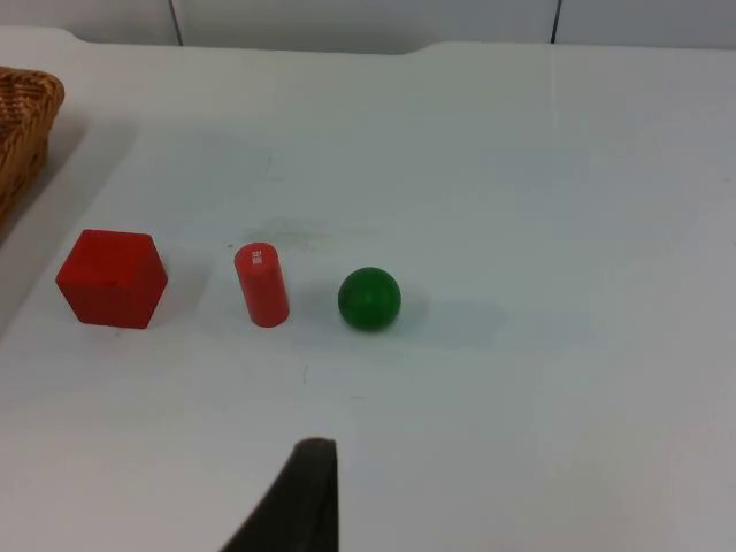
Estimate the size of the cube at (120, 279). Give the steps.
Real size ≈ 7.3 cm
Edge pixels: (58, 274), (165, 283)
Size in pixels = √((165 − 58)² + (283 − 274)²) = 107 px
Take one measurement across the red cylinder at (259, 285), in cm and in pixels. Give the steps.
Real size ≈ 2.7 cm
Edge pixels: (242, 289), (283, 280)
Size in pixels = √((283 − 242)² + (289 − 280)²) = 42 px
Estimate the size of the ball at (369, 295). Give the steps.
Real size ≈ 4.3 cm
Edge pixels: (369, 267), (369, 330)
Size in pixels = 330 − 267 = 63 px
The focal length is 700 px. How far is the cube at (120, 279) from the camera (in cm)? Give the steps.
Distance = focal length × real size / size in pixels = 700 × 7.3 / 107 = 47.8 cm
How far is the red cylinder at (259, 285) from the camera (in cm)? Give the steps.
Distance = focal length × real size / size in pixels = 700 × 2.7 / 42 = 45.0 cm
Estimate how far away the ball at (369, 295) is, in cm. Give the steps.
Distance = focal length × real size / size in pixels = 700 × 4.3 / 63 = 47.8 cm
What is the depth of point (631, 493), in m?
0.403
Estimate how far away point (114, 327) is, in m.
0.496
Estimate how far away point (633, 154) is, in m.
0.601
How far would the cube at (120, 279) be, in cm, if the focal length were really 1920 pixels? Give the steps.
Distance = focal length × real size / size in pixels = 1920 × 7.3 / 107 = 131.0 cm
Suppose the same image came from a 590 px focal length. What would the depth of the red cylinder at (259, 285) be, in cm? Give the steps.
Distance = focal length × real size / size in pixels = 590 × 2.7 / 42 = 37.9 cm
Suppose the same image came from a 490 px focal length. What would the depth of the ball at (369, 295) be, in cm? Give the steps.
Distance = focal length × real size / size in pixels = 490 × 4.3 / 63 = 33.4 cm
